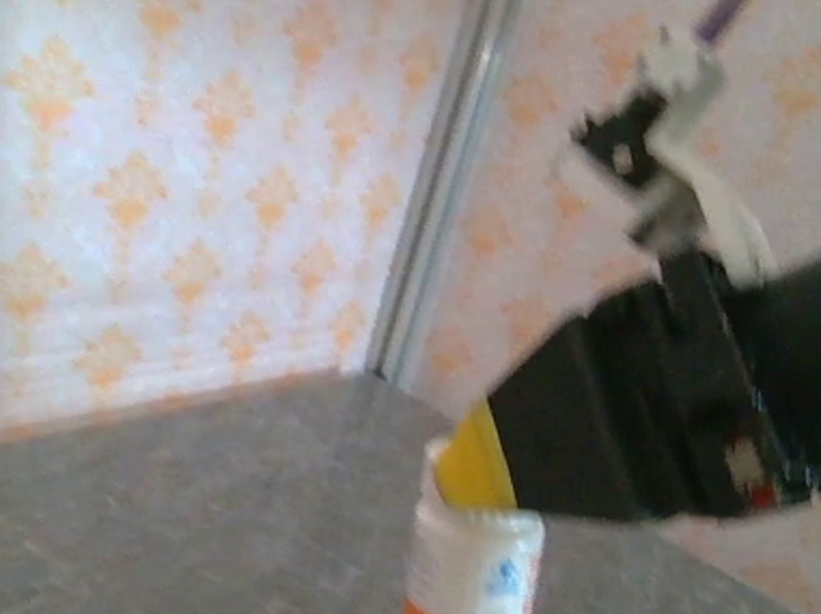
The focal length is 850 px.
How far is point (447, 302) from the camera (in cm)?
84.5
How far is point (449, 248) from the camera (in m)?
0.83
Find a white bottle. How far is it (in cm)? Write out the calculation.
Pixel: (472, 604)
Edge pixels: (408, 563), (536, 582)
Size in pixels = sqrt((536 - 408)**2 + (582 - 563)**2) = 129 px
True size ~ 4.3 cm
Distance from the camera = focal length * true size / size in pixels = 850 * 4.3 / 129 = 28.3 cm
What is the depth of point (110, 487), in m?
0.53
